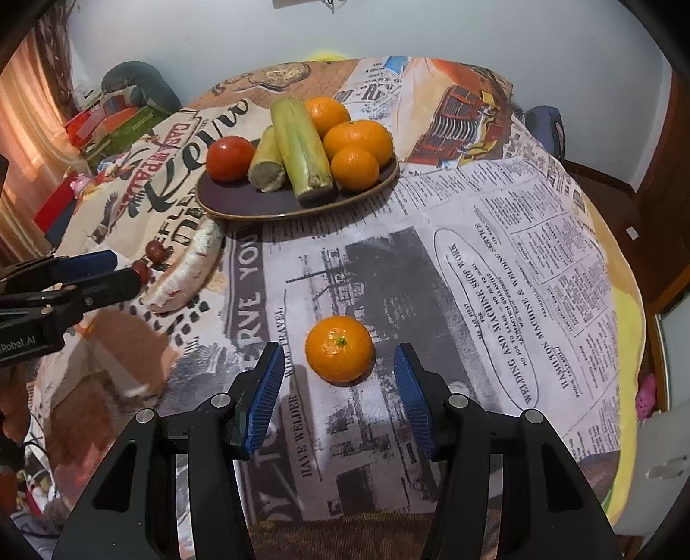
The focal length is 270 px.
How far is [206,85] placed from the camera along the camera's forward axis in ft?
3.328

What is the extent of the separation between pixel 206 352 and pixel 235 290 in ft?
0.156

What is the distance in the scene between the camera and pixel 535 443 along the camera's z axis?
0.162ft

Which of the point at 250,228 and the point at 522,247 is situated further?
the point at 250,228

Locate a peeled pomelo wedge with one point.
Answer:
(189, 267)

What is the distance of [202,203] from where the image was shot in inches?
7.60

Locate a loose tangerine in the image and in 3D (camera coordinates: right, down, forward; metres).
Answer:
(339, 349), at (0.001, 0.030, 0.122)

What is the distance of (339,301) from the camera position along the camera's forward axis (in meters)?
0.160

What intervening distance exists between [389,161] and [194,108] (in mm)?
458

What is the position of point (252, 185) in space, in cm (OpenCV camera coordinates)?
(-8.2, -9.5, 23.4)

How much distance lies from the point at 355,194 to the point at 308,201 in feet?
0.120

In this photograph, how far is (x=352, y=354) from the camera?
0.121 metres

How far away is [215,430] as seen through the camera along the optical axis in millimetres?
62

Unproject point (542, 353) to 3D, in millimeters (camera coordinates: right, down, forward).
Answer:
(121, 40, 119)

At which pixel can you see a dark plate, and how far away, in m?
(258, 206), 0.209 m

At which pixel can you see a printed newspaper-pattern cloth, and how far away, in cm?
(495, 267), 15.6 cm

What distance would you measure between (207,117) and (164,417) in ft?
1.660

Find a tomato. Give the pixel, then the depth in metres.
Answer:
(230,157), 0.213 metres

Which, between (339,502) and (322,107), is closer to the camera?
(339,502)

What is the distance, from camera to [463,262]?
163mm

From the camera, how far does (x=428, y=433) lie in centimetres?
6.6

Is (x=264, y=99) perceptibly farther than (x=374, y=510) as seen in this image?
Yes
